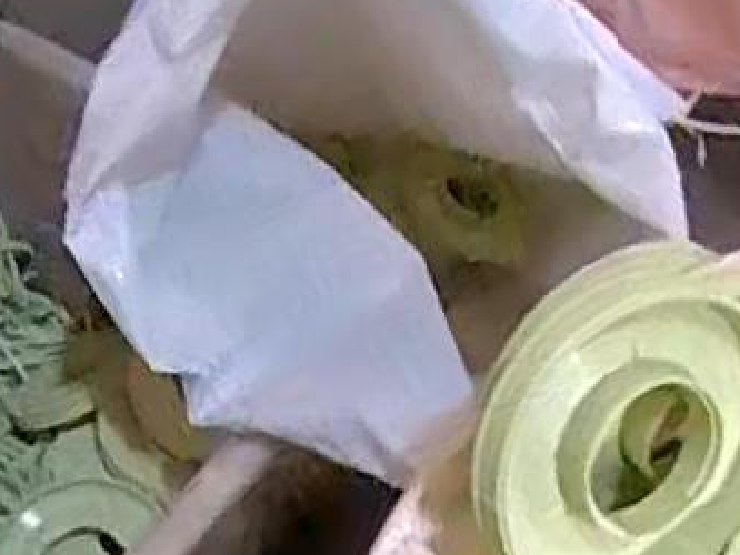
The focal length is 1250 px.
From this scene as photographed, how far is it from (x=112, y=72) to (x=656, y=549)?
1.288 feet

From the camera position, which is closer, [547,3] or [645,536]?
[645,536]

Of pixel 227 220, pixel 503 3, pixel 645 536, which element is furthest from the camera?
pixel 227 220

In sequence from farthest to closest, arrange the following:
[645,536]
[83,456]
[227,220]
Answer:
[83,456] > [227,220] > [645,536]

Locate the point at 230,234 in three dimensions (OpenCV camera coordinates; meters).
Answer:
(-0.095, -0.029, 0.848)

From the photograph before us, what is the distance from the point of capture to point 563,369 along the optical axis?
0.458 m

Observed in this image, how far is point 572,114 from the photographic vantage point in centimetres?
63.1

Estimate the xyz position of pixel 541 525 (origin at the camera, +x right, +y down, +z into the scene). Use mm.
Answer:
(66, 95, 480)

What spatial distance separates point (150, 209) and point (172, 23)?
0.677ft

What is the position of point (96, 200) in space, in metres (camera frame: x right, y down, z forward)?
(-0.160, -0.045, 0.730)

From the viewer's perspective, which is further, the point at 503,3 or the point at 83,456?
the point at 83,456

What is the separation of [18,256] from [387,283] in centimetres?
40.2

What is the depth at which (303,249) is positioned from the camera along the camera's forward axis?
83.7cm

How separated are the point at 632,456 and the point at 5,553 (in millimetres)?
531

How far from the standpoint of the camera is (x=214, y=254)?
84.3cm

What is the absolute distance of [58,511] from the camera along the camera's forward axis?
87.5cm

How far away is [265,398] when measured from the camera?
74.3 centimetres

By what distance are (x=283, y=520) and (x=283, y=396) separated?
18.6 cm

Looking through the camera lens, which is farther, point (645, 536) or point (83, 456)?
point (83, 456)

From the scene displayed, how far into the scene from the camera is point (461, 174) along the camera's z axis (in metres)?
1.120

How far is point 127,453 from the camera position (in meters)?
0.912

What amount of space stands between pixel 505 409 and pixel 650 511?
0.084m

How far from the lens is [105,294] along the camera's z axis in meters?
0.740
